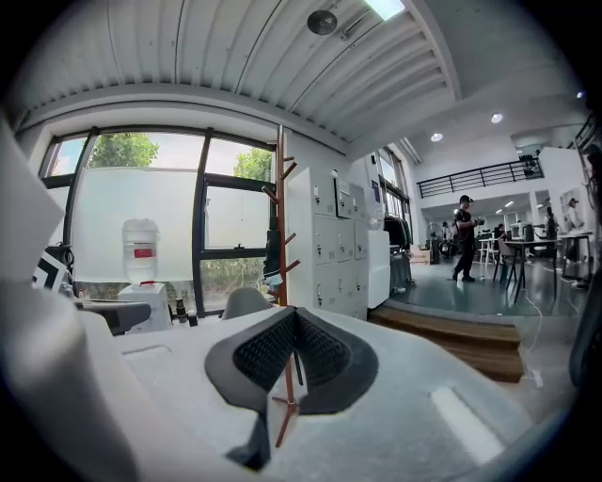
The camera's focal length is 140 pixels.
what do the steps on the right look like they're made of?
brown wood
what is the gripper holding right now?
it doesn't seem to be holding anything.
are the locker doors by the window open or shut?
they look shut
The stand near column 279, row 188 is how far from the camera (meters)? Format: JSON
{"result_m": 0.57}
